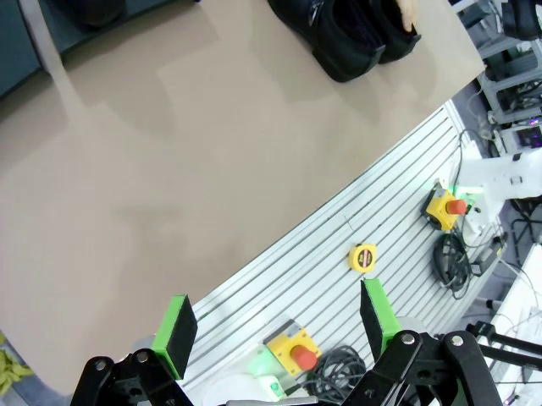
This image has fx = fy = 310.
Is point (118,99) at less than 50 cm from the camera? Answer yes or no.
Yes

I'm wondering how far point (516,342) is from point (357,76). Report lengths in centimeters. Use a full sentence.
The vector from point (357,76) to point (516,342) has a length of 82.5 cm.

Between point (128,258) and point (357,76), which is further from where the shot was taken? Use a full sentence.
Given point (357,76) and point (128,258), the farther one from the lens is point (357,76).

